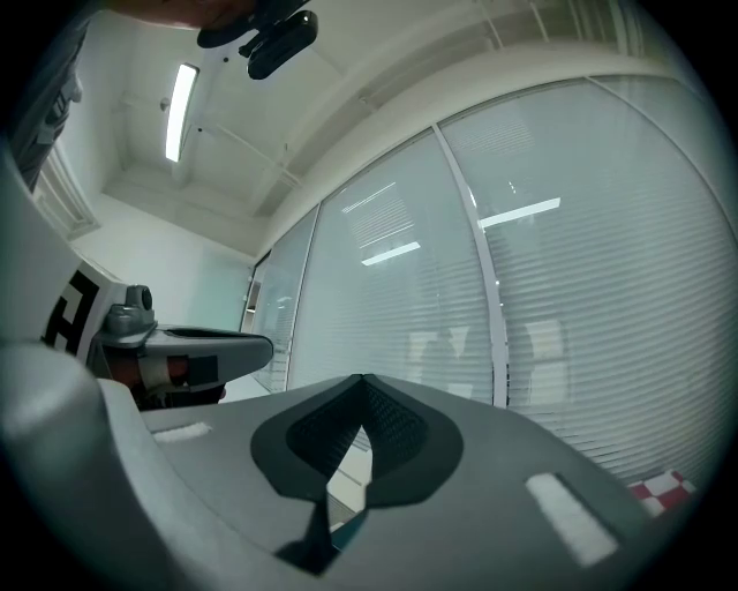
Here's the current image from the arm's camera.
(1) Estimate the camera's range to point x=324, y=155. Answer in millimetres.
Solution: I'd estimate 1882 millimetres.
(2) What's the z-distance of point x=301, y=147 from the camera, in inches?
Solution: Estimated at 64.0 inches.
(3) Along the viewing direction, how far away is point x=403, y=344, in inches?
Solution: About 22.0 inches from the camera.
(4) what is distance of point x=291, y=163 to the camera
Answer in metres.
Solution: About 1.968 metres from the camera.
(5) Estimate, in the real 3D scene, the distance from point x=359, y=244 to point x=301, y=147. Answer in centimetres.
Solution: Somewhere around 181.0 centimetres.
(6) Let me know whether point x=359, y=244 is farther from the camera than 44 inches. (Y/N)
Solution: N
